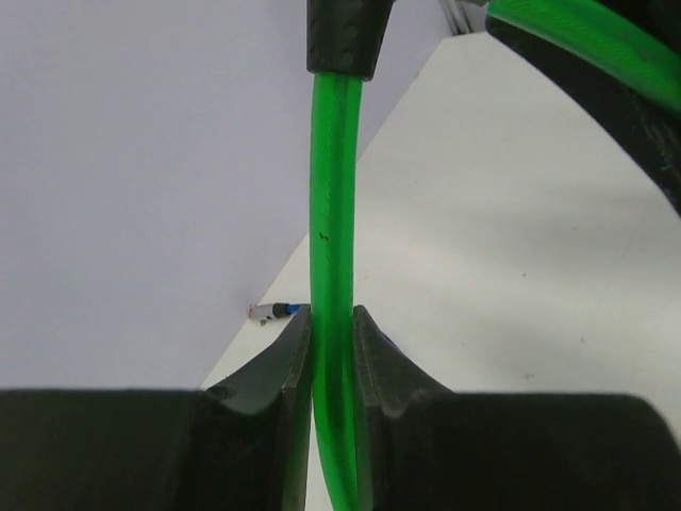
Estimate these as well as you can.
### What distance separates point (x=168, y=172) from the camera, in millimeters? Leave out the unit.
546

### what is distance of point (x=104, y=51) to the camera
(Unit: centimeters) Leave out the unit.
46.7

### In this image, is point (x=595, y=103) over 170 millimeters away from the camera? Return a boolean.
false

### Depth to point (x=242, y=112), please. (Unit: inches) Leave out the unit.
23.2

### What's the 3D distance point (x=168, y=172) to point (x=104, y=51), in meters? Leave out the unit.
0.152

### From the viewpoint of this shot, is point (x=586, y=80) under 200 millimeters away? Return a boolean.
true

